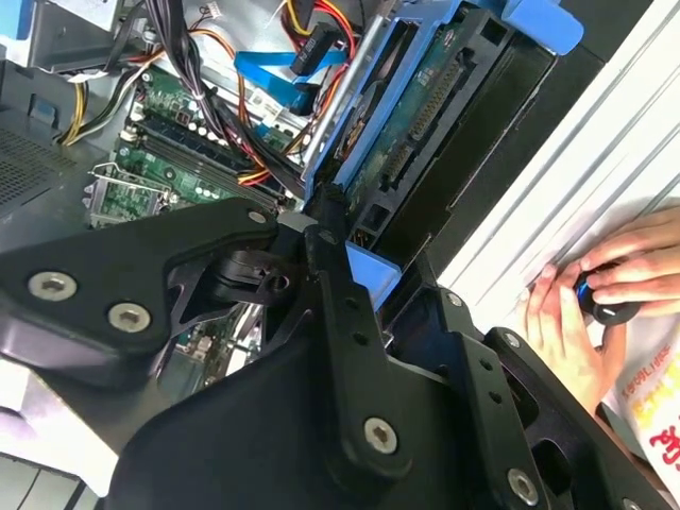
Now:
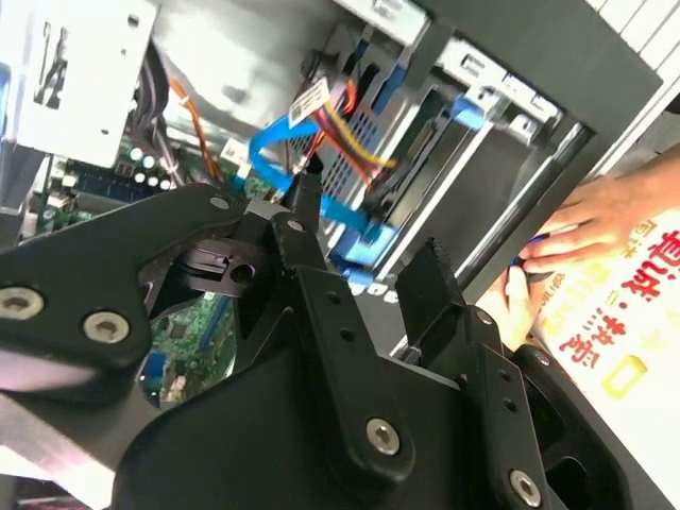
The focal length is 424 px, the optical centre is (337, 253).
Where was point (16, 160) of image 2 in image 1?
[63, 42]
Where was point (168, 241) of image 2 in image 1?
on the gripper
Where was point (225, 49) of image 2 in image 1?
[277, 25]
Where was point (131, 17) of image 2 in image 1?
out of view
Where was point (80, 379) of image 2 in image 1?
on the gripper
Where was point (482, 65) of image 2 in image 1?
out of view
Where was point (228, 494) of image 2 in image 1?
on the gripper
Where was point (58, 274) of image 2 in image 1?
on the gripper
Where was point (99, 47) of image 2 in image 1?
out of view
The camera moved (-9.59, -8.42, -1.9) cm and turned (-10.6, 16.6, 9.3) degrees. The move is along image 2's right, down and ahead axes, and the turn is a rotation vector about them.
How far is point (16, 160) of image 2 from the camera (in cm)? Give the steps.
Same point in image 1: (63, 42)
Lens distortion: small
With the camera's turn undone = (63, 42) rotated by (10.6, -16.6, -9.3) degrees = (-282, -78)
Parallax in x = -282 − 16 = -298 px
Pixels from centre = -282 − 337 = -619 px
Depth = (focal length × move right − pixels from centre × move ahead) ÷ parallax = (424 × (-9.59) − (-619) × (-1.9)) ÷ (-298) = (-4066.16 − 1176.1) ÷ (-298) = -5242.26 ÷ (-298) = 17.6 cm
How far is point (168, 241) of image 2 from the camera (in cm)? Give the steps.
Same point in image 1: it moves with the camera, so can't triangulate
Depth by eye ≈ 8.4 cm
